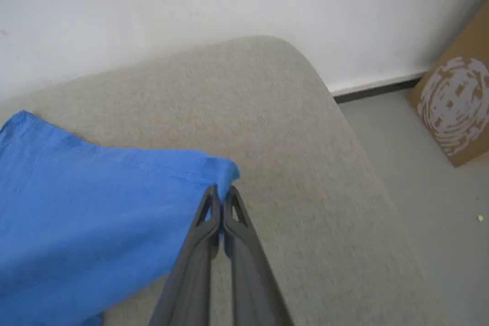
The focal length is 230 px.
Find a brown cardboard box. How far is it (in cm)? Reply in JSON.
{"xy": [465, 104], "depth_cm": 50.0}
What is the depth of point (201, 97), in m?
0.28
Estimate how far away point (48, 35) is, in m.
0.37
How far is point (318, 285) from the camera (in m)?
0.18
